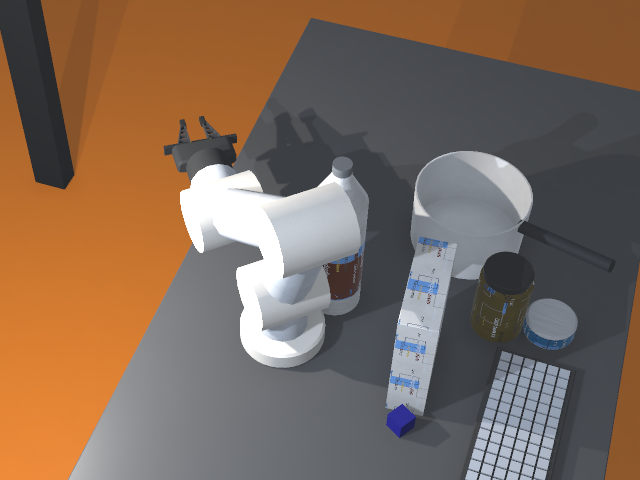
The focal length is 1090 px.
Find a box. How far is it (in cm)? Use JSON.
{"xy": [420, 324], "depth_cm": 153.6}
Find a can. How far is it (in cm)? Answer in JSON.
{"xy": [550, 324], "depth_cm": 177.6}
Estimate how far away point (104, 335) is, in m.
2.546
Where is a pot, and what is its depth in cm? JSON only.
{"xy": [482, 209], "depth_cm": 198.1}
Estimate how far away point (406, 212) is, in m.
1.975
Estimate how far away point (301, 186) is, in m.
2.009
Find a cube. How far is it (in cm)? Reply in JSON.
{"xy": [400, 420], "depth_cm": 165.3}
